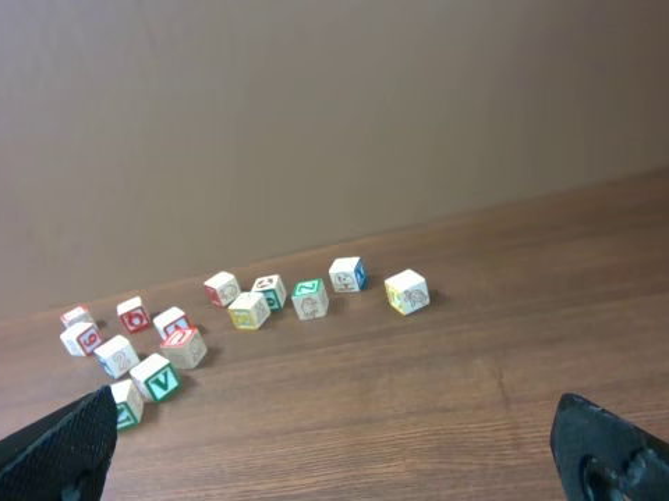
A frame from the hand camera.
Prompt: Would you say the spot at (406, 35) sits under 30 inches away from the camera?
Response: yes

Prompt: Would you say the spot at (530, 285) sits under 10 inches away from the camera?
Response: no

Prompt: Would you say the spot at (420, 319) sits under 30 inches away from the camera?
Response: yes

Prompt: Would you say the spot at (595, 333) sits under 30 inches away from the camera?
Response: yes

